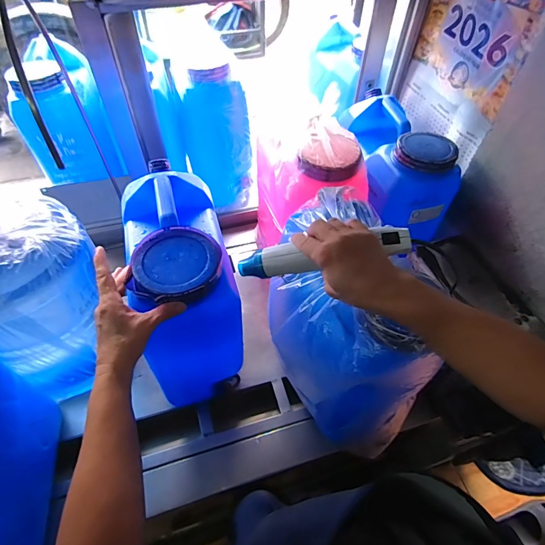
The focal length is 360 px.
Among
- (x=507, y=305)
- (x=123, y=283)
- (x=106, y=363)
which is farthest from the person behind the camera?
(x=507, y=305)

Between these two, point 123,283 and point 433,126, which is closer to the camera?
point 123,283

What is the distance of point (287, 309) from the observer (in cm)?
58.8

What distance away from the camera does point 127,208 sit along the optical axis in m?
0.66

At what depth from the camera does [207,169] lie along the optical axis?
112.4 centimetres

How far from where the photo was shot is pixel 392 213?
771 mm

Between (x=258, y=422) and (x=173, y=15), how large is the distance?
2.07 metres

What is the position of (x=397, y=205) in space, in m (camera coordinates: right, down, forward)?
(0.260, -0.140, 0.761)

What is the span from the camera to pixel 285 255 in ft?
1.56

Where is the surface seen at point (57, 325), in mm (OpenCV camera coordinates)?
(-359, 88, 609)

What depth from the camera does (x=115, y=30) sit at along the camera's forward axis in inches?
27.91

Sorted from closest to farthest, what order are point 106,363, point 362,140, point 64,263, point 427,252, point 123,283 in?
point 106,363 < point 123,283 < point 64,263 < point 427,252 < point 362,140

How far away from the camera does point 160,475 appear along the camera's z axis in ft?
2.35

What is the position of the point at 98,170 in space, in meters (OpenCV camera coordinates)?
(-0.476, -0.280, 0.998)

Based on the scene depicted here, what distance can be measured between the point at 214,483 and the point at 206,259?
0.48m

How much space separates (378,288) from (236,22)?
2.22 meters

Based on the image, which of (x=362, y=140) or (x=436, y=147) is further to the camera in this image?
(x=362, y=140)

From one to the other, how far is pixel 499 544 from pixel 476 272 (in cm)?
54.8

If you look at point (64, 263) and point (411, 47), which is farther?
point (411, 47)

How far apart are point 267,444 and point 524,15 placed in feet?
3.00

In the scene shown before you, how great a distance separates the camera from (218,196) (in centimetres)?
118.4

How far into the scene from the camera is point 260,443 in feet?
2.50

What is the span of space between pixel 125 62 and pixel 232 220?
0.49 meters
